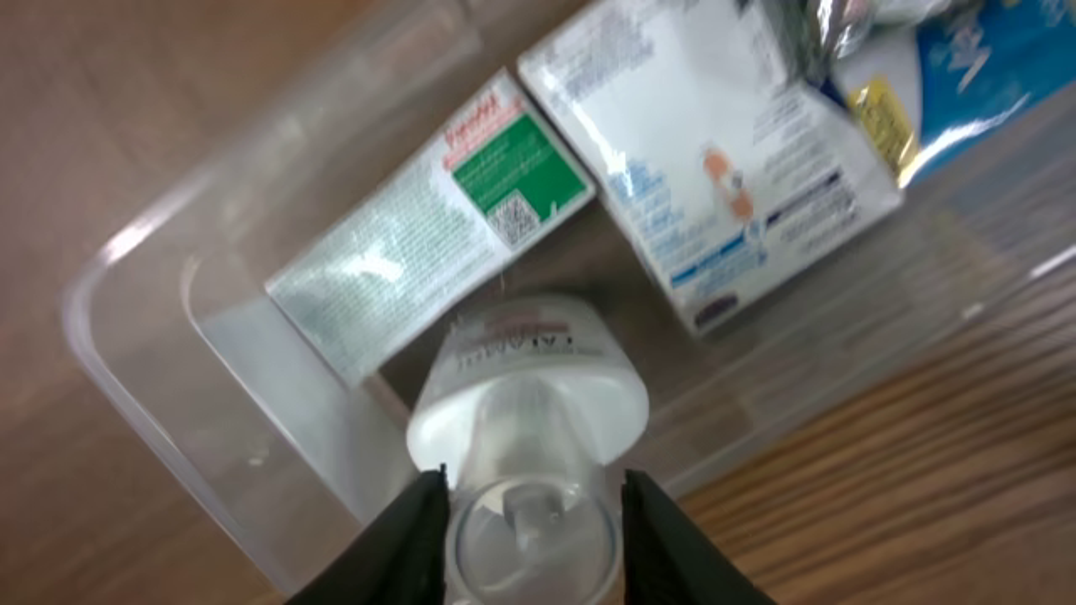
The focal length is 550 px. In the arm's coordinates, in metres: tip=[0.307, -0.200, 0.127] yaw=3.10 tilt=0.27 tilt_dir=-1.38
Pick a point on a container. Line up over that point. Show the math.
Container: pixel (199, 360)
Spot straight below the gripper: (549, 392)
Error right in the picture: about -0.165 m
Error up in the picture: about -0.023 m, after correcting for the viewing angle (in raw pixels, the point is above the landing spot)
Picture right, in the arm's axes = (cos(yaw), sin(yaw)) = (cos(3.10), sin(3.10)) = (-0.999, 0.042)
Picture up, in the arm's axes = (-sin(yaw), cos(yaw)) = (-0.042, -0.999)
Move = error right * picture right + error up * picture up = -0.165 * (-0.999, 0.042) + (-0.023) * (-0.042, -0.999) = (0.166, 0.016) m
New position = tip + move = (0.307, -0.200) + (0.166, 0.016) = (0.473, -0.184) m
Length of the move = sqrt(0.166^2 + 0.016^2) = 0.167 m
Lined up to begin with (within 0.02 m)? 0.167 >= 0.02, so no
